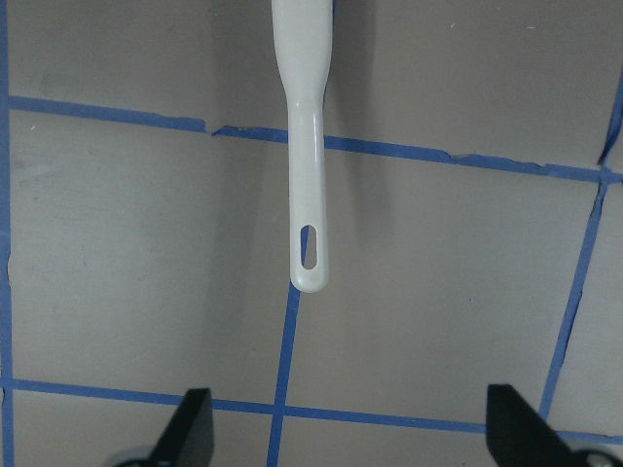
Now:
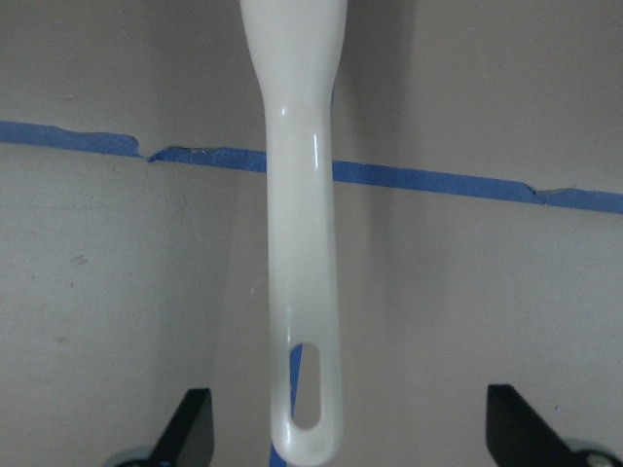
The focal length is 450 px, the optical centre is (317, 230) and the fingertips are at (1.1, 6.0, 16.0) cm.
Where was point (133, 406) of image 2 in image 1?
[196, 295]
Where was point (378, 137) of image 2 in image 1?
[352, 120]
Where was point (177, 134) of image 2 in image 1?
[230, 118]
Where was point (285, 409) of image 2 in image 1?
[298, 260]
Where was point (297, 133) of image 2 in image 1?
[305, 118]
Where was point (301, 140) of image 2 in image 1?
[307, 123]
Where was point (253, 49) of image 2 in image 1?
[280, 62]
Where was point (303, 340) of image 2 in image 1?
[307, 223]
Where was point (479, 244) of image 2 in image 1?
[416, 190]
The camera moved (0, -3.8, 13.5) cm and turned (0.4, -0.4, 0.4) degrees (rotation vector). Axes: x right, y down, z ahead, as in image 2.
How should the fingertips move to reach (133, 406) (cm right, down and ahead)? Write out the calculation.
In image 1: (196, 295)
Lens distortion: small
With the camera's turn undone = (196, 295) rotated by (-0.4, 0.4, -0.4) degrees = (200, 299)
Shift in y = 299 − 406 = -107 px
Pixels from centre = 299 − 230 = 69 px
Depth = (focal length × move down − pixels from centre × move ahead) / shift = (450 × (-3.8) − 69 × 13.5) / (-107) = (-1710 − 931.5) / (-107) = -2641.5 / (-107) = 24.7 cm
Right of the camera = (x − centre x) × depth / focal length = (133 − 317) × 24.7 / 450 = -10.1 cm
Down from the camera = (y − centre y) × depth / focal length = (406 − 230) × 24.7 / 450 = 9.7 cm
From the fingertips = (right, down, depth) − fingertips = (-10.1, 9.7, 24.7) − (1.1, 6.0, 16.0) = (-11.2, 3.7, 8.7) cm
Between the fingers? no
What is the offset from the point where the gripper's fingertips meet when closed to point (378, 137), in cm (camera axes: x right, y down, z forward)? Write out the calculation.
In image 1: (352, 120)
Lens distortion: small
With the camera's turn undone = (352, 120) rotated by (-0.4, 0.4, -0.4) degrees = (354, 123)
Shift in x = 354 − 378 = -24 px
Pixels from centre = 354 − 317 = 37 px
Depth = (focal length × move right − pixels from centre × move ahead) / shift = (450 × 0 − 37 × 13.5) / (-24) = (0 − 499.5) / (-24) = -499.5 / (-24) = 20.8 cm
Right of the camera = (x − centre x) × depth / focal length = (378 − 317) × 20.8 / 450 = 2.8 cm
Down from the camera = (y − centre y) × depth / focal length = (137 − 230) × 20.8 / 450 = -4.3 cm
From the fingertips = (right, down, depth) − fingertips = (2.8, -4.3, 20.8) − (1.1, 6.0, 16.0) = (1.7, -10.3, 4.8) cm
Between the fingers? no
